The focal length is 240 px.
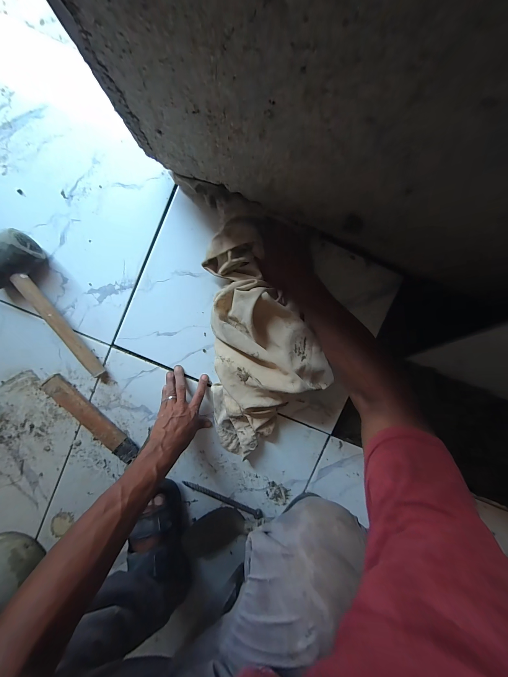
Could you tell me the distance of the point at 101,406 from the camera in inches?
19.69

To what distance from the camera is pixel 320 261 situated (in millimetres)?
476

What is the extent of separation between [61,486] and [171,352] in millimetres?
373

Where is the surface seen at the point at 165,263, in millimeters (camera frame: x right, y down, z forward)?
(-178, -151, 484)

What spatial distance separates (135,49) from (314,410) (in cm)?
57.9

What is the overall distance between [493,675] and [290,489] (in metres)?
0.447

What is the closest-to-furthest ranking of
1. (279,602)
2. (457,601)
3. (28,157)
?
1. (457,601)
2. (279,602)
3. (28,157)

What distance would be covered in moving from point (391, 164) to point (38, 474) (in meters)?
0.803

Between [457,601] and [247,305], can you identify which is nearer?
[457,601]

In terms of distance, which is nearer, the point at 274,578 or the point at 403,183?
the point at 274,578

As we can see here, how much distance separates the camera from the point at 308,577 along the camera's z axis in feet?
0.678

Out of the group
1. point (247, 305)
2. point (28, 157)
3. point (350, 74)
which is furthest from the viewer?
point (28, 157)

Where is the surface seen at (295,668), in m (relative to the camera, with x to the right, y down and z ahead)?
(0.037, 0.294, 0.213)

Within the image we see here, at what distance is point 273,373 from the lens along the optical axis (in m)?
0.430

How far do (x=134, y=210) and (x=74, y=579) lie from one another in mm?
549

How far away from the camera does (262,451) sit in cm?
52.3

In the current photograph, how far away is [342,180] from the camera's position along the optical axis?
0.985 feet

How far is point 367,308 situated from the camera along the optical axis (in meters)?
0.511

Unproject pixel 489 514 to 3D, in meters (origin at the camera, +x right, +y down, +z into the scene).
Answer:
(0.532, 0.399, 0.544)

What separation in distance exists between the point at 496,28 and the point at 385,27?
63 millimetres

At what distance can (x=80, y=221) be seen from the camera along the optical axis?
1.561ft

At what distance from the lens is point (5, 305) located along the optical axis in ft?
1.572

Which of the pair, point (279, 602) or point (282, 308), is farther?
point (282, 308)
